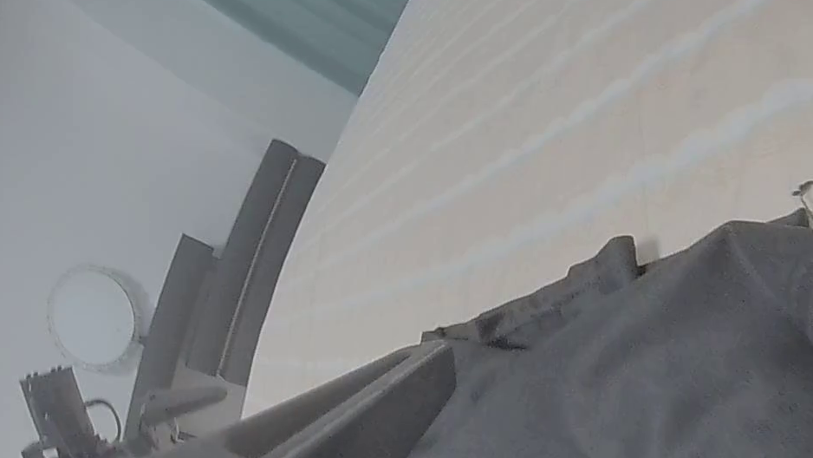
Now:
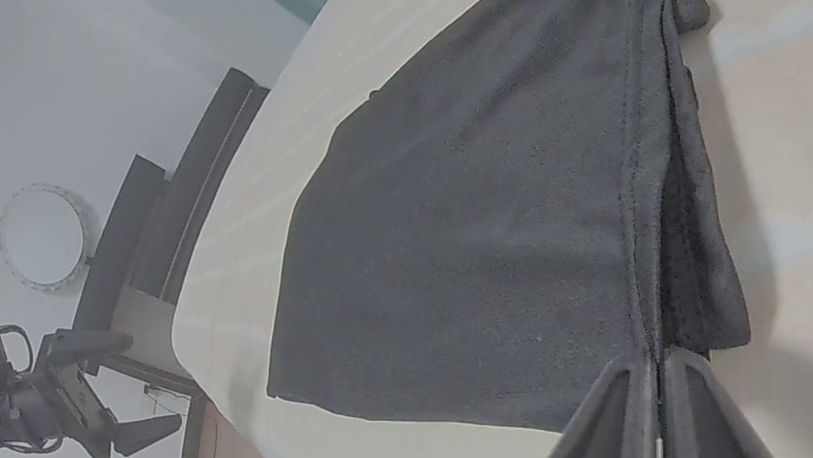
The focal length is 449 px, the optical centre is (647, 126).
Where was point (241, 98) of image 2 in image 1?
[286, 168]
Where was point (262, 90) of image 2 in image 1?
[309, 163]
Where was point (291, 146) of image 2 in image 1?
[354, 291]
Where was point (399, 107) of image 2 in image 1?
[532, 383]
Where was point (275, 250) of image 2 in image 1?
hidden
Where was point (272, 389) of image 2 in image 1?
out of view
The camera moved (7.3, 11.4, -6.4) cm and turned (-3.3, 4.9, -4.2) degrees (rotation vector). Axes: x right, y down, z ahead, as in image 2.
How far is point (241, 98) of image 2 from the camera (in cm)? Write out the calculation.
In image 1: (286, 168)
Lens distortion: too large to triangulate
Depth by eye ≈ 182.3 cm
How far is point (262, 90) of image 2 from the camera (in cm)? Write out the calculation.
In image 1: (309, 163)
Lens distortion: too large to triangulate
Depth by eye ≈ 192.4 cm
